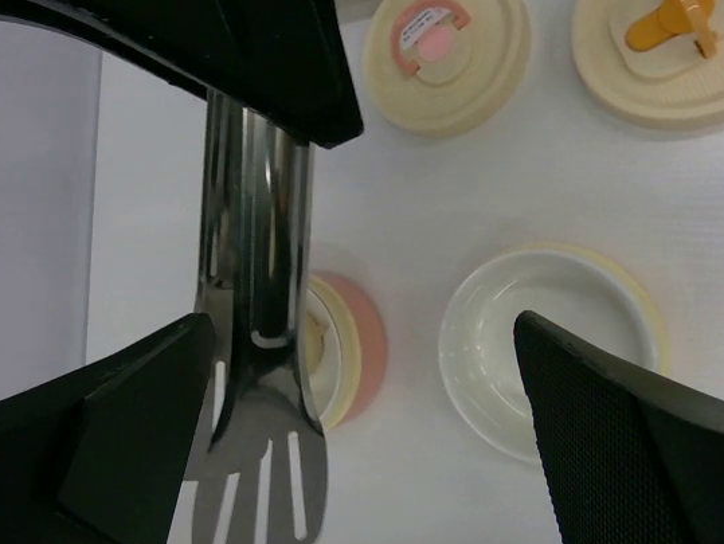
### How far is the empty yellow-rimmed bowl at column 490, row 349 beyond the point at column 44, row 520 as seen from the camera? Tell me briefly.
Just about 248 millimeters.

### How far does the camera sit from the pink-rimmed bowl at column 370, row 340? Tell me briefly.
356 millimeters.

### Quick one: depth of the point at column 269, row 493? Tell me briefly.
About 157 millimeters.

### Which has the lower depth value, the point at column 211, row 223 or the point at column 583, row 348? Tell me briefly.
It looks like the point at column 583, row 348 is nearer.

### How far is the pink-rimmed bowl at column 370, row 340 away from the point at column 211, row 223? Tell me briefly.
Looks like 227 millimeters.

### How far away from the viewer does the point at column 359, row 509 sit? Tell me briefly.
Close to 383 millimeters.

### Depth of the point at column 597, row 246 from the viewer? Tell me briefly.
I'd estimate 304 millimeters.

